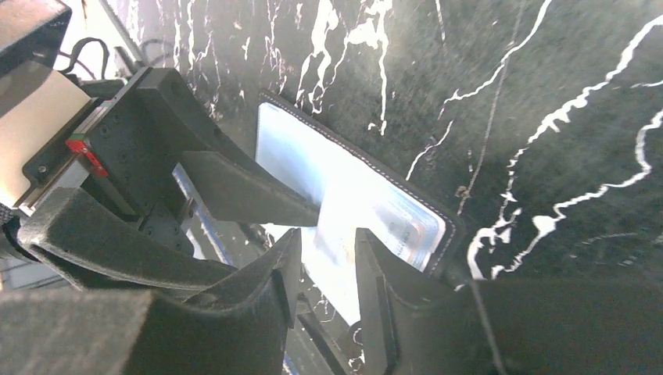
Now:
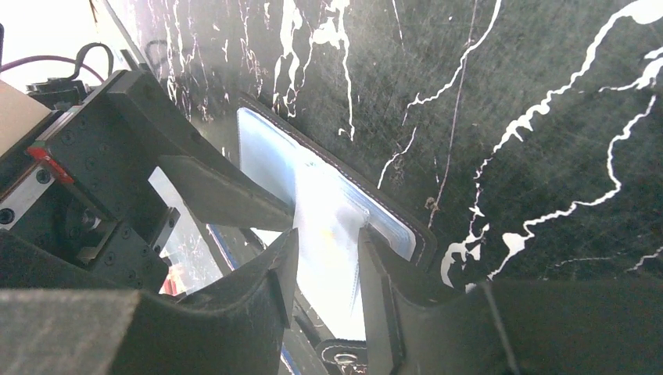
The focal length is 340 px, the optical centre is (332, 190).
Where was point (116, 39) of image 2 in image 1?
[111, 36]
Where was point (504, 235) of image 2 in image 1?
[535, 218]
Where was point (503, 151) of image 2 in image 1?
[538, 142]
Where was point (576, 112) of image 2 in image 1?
[610, 106]
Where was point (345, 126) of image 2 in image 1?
[376, 121]
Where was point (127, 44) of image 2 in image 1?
[122, 41]
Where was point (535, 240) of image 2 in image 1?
[566, 221]
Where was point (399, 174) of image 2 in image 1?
[431, 165]
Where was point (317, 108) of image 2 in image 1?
[347, 104]
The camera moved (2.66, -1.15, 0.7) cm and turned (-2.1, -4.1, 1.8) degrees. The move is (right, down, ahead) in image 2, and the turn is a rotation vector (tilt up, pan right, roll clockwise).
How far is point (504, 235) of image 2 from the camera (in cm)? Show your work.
In image 1: (535, 218)
Lens distortion: small
Without the rotation = (535, 218) rotated by (2.1, 4.1, -1.8) degrees = (570, 199)
Disparity in x = 570 - 504 = 66 px
Pixels from centre = 570 - 332 = 238 px
Depth = (focal length · move right - pixels from centre · move ahead) / disparity = (340 · 2.66 - 238 · 0.7) / 66 = (904.4 - 166.6) / 66 = 737.8 / 66 = 11.2 cm
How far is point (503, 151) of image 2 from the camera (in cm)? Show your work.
In image 1: (538, 142)
Lens distortion: small
Without the rotation = (538, 142) rotated by (2.1, 4.1, -1.8) degrees = (572, 119)
Disparity in x = 572 - 503 = 69 px
Pixels from centre = 572 - 332 = 240 px
Depth = (focal length · move right - pixels from centre · move ahead) / disparity = (340 · 2.66 - 240 · 0.7) / 69 = (904.4 - 168) / 69 = 736.4 / 69 = 10.7 cm
